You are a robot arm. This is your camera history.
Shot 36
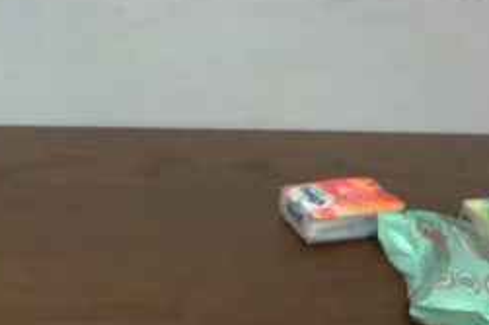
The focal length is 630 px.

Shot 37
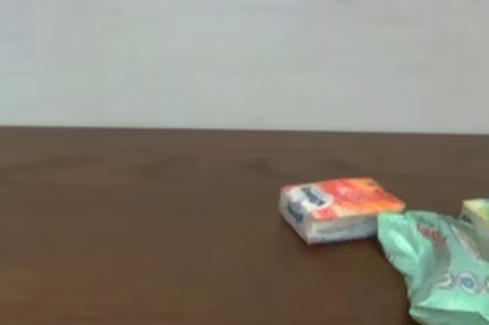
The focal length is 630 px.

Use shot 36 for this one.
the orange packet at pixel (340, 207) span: 85 mm
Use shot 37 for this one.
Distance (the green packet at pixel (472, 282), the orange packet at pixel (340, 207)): 111 mm
